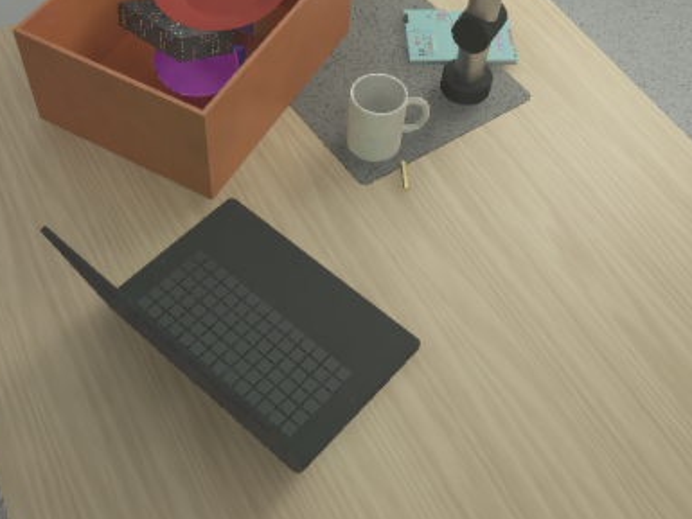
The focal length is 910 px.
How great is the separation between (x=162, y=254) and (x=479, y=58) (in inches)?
20.96

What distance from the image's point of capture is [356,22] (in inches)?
57.51

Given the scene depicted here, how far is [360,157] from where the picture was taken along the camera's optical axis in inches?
51.11

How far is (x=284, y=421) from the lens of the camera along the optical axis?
105.9 cm

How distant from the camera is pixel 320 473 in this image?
3.410ft

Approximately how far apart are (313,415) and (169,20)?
59.1cm

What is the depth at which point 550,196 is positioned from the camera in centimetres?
128.4

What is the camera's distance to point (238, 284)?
115.8 cm

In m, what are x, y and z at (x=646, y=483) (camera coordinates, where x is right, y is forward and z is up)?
(0.341, 1.057, -0.255)

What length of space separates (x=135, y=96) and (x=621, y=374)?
0.699 m

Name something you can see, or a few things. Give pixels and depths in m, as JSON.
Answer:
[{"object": "mug", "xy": [380, 128], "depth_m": 1.240}, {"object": "box", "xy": [171, 33], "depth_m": 1.213}, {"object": "laptop", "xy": [259, 329], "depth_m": 1.123}]

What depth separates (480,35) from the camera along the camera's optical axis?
125.3 centimetres

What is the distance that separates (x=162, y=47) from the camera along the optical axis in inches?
48.89

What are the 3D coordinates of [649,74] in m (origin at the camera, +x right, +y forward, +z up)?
(0.904, 2.711, 0.552)

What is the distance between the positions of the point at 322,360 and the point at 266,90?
15.41 inches
